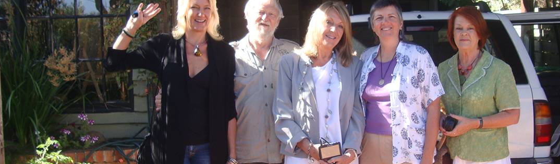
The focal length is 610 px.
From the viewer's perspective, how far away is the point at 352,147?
123 inches

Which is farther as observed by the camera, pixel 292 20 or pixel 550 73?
pixel 292 20

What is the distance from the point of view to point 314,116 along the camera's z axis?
3196 millimetres

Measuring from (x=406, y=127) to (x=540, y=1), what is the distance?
5.62 metres

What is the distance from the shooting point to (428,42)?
4.44 meters

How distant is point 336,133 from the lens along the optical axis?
317 cm

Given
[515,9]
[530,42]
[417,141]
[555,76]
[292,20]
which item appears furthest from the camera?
[292,20]

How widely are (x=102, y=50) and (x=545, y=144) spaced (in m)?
3.71

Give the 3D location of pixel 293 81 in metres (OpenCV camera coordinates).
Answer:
(0.07, 0.00, 3.24)

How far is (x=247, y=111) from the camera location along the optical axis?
3.47 meters

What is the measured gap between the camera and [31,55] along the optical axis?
17.5ft

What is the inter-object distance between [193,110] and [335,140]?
0.77 m

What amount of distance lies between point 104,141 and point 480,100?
333cm

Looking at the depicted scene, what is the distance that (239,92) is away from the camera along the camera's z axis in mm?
3483

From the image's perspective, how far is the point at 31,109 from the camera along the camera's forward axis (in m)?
5.06

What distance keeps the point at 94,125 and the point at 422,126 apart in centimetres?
330

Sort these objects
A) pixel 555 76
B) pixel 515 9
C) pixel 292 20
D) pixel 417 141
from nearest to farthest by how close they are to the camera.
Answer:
pixel 417 141 < pixel 555 76 < pixel 515 9 < pixel 292 20

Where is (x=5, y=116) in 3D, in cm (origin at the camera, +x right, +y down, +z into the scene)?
(-214, 27, 498)

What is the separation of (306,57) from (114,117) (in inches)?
107

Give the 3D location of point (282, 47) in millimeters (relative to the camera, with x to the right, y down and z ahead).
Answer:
(18, -199, 3524)

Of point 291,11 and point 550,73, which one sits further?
point 291,11

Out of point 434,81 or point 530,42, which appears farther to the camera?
point 530,42

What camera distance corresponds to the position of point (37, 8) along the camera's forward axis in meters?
5.60
